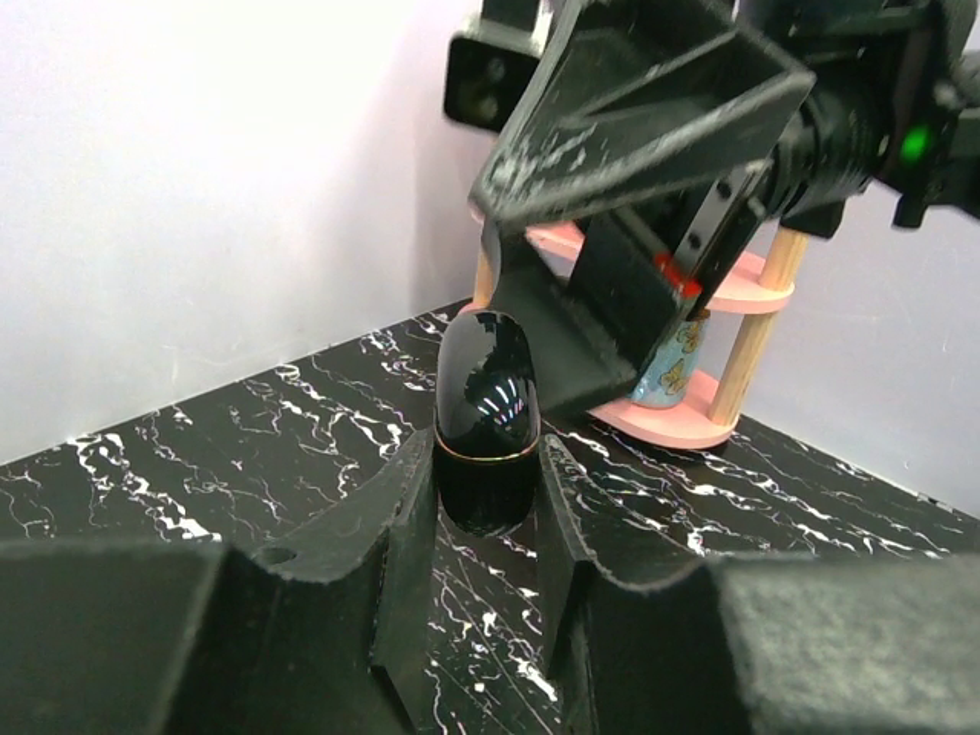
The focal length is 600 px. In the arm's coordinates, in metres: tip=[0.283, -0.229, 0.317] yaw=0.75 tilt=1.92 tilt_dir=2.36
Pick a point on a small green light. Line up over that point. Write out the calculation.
Small green light: at (916, 141)
Spot straight below the gripper: (484, 450)
Error right in the picture ≈ 0.150 m
Error up in the picture ≈ 0.111 m
Picture right, in the arm's axes = (cos(yaw), sin(yaw)) = (cos(0.75), sin(0.75)) = (0.732, 0.682)
Picture up, in the arm's axes = (-sin(yaw), cos(yaw)) = (-0.682, 0.732)
Move = error right × picture right + error up × picture up = 0.150 × (0.732, 0.682) + 0.111 × (-0.682, 0.732) = (0.034, 0.184) m
New position = tip + move = (0.283, -0.229) + (0.034, 0.184) = (0.317, -0.045) m
Distance to move = √(0.034² + 0.184²) = 0.187 m
Lined up already (within 0.02 m)? 0.187 ≥ 0.02, so no
